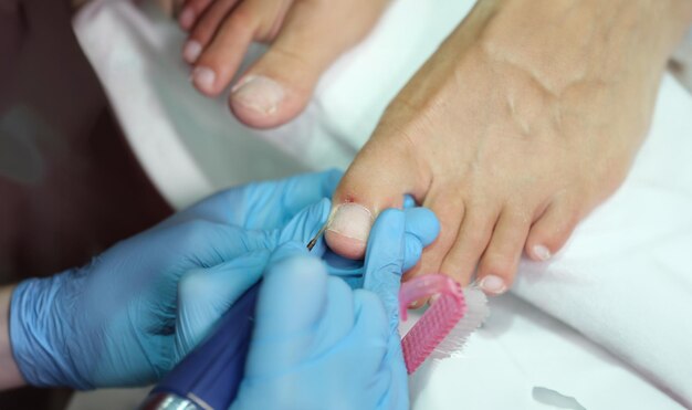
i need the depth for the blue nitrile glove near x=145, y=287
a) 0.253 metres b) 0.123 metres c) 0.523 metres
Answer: c
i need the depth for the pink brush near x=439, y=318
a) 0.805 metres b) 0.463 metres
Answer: b
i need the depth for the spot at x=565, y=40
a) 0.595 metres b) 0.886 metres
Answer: a
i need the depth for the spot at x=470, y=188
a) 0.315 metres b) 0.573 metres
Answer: b
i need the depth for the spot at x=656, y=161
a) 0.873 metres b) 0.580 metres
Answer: b
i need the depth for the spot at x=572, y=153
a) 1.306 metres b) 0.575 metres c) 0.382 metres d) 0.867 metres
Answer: b
